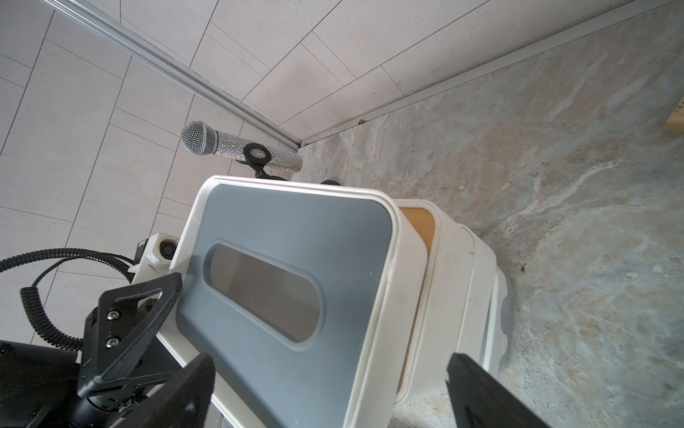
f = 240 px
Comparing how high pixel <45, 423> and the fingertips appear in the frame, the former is lower.
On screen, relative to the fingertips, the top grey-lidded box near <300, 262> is higher.
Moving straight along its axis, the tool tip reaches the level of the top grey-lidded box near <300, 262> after 0.067 meters.
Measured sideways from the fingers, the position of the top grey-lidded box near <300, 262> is 0.021 meters to the left.
